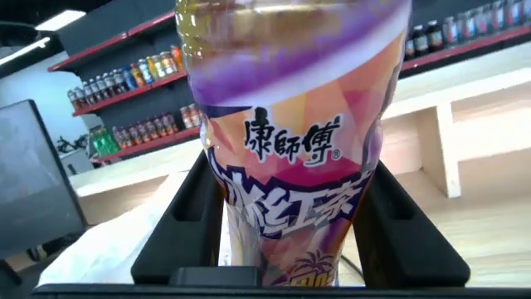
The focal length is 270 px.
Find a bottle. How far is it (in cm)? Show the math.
Position in the image: (419, 36)
Edge pixels: (417, 26), (423, 55)
Size in the image = sqrt((423 - 417)^2 + (55 - 26)^2) = 30 px
Physical size: about 17.5 cm
Distance = focal length * physical size / size in the image = 270 * 17.5 / 30 = 157.5 cm
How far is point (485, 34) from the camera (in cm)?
150.1
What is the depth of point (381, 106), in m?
0.069
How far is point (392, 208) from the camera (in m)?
0.087
